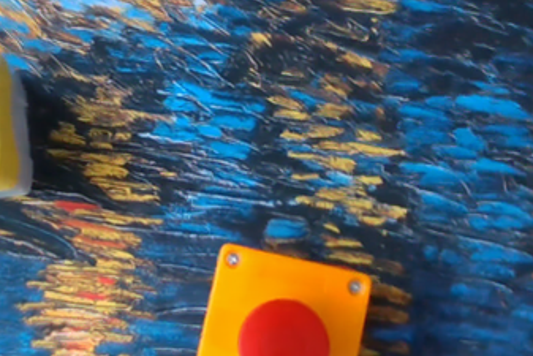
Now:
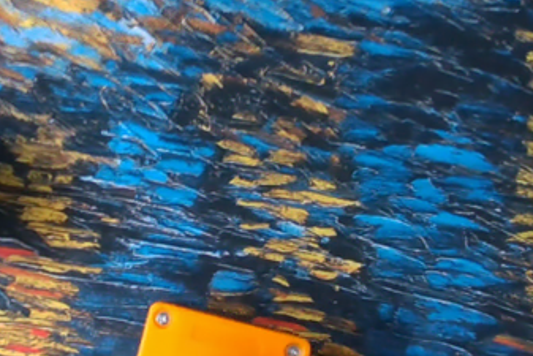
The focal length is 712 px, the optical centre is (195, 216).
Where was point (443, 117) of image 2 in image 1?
[481, 69]
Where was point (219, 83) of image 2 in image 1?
[267, 41]
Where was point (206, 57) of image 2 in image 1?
[254, 17]
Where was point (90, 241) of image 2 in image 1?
[151, 194]
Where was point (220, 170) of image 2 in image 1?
[271, 124]
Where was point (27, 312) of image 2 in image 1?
[94, 261]
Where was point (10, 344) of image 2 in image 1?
[79, 291]
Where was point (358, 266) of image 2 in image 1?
[404, 211]
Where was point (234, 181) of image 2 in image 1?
[285, 134]
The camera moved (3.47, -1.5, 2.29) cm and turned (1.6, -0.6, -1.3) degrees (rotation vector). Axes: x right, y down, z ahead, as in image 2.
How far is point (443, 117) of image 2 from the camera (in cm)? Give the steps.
Match in image 1: (481, 69)
Lens distortion: small
With the camera's turn undone = (481, 69) rotated by (-1.6, 0.6, 1.3) degrees = (491, 96)
Shift in x = 491 - 443 = 48 px
Pixels from centre = 491 - 195 = 296 px
Depth = (focal length · move right - pixels from centre · move ahead) / shift = (712 · 3.47 - 296 · 2.29) / 48 = (2470.64 - 677.84) / 48 = 1792.8 / 48 = 37.4 cm
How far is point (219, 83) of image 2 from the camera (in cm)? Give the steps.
Match in image 1: (267, 41)
Lens distortion: small
With the camera's turn undone = (267, 41) rotated by (-1.6, 0.6, 1.3) degrees = (278, 64)
Shift in x = 278 - 219 = 59 px
Pixels from centre = 278 - 195 = 83 px
Depth = (focal length · move right - pixels from centre · move ahead) / shift = (712 · 3.47 - 83 · 2.29) / 59 = (2470.64 - 190.07) / 59 = 2280.57 / 59 = 38.7 cm
